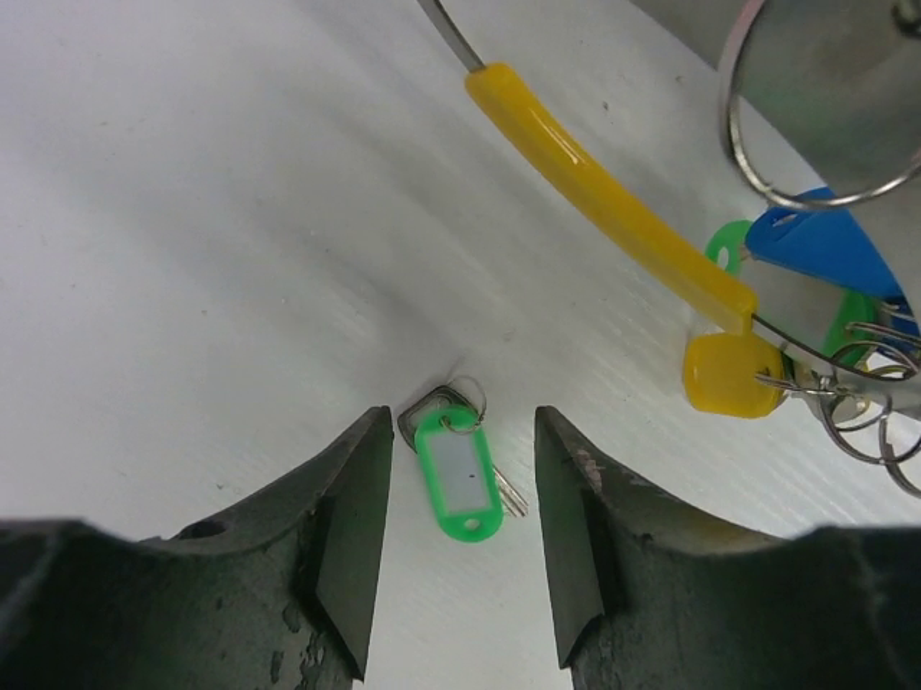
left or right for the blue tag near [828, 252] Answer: right
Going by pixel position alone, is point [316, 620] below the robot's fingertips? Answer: yep
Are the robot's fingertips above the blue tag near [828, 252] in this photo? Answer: nope
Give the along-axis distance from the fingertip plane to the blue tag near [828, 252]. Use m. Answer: 0.017
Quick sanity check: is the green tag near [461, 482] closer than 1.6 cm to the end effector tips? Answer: nope
